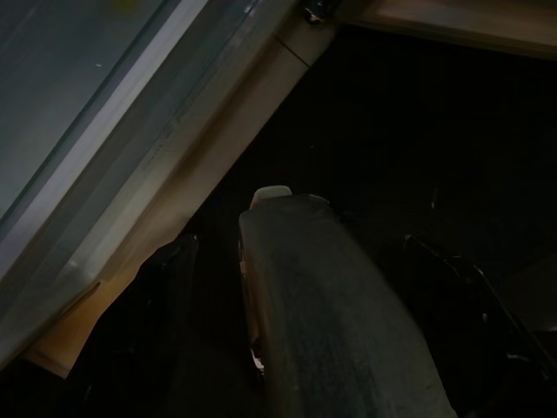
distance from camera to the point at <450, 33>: 45.7 centimetres.
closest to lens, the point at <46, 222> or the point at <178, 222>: The point at <46, 222>.
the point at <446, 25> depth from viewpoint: 44.3 centimetres.
